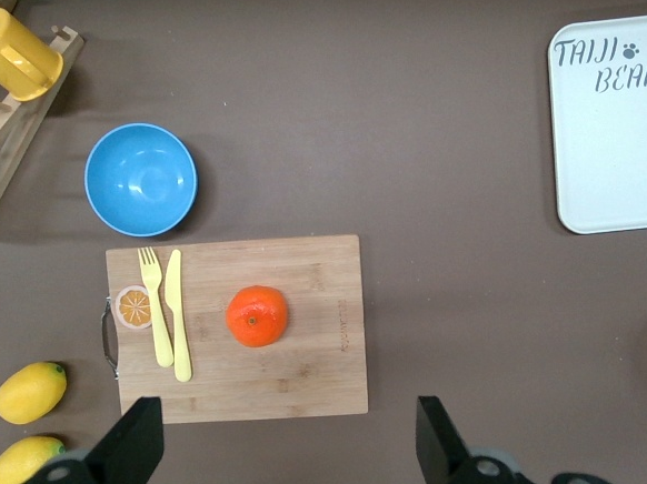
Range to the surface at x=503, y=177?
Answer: Approximately 564 mm.
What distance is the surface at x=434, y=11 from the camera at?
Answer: Approximately 552 mm.
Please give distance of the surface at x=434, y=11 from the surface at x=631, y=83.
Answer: Approximately 273 mm.
